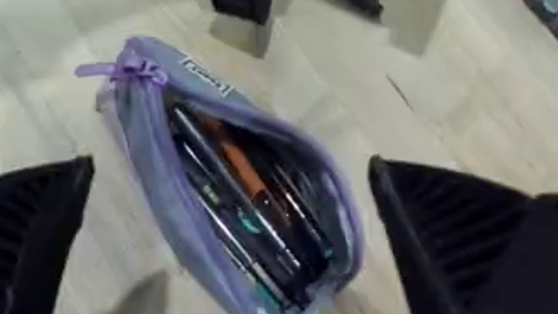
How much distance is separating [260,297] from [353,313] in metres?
0.071

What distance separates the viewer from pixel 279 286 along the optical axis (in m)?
0.419

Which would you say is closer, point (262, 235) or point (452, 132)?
point (262, 235)

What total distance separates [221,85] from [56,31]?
6.40 inches

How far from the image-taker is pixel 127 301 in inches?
16.51

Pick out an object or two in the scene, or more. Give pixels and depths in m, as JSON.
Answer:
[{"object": "bag", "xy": [235, 201], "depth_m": 0.418}]

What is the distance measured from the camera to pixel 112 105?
1.461 ft

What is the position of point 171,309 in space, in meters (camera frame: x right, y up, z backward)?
(-0.074, -0.104, -0.422)

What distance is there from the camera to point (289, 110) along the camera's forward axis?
467mm

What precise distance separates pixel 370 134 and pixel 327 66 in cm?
6.1

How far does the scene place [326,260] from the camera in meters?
0.408

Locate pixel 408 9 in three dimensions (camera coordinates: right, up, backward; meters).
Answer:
(0.104, 0.120, -0.502)

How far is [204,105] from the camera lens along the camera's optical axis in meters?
0.367

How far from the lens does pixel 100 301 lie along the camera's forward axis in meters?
0.417

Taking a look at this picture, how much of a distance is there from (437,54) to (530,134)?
92mm

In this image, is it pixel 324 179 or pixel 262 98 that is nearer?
pixel 324 179

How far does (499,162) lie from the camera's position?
0.481 meters
